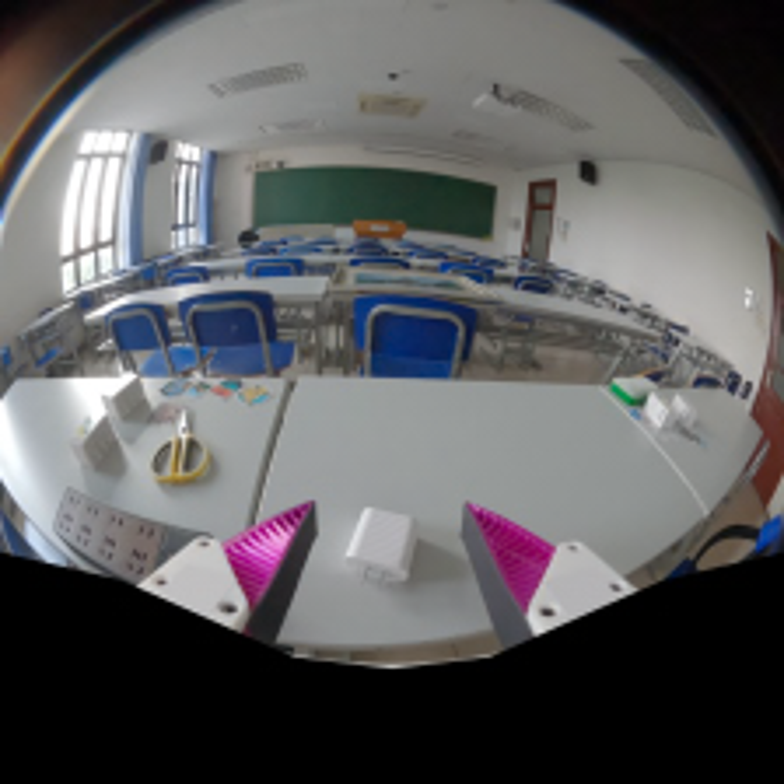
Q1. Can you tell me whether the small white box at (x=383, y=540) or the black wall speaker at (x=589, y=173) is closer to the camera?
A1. the small white box

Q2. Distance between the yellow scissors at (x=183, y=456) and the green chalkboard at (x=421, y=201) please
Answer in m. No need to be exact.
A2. ~7.29 metres

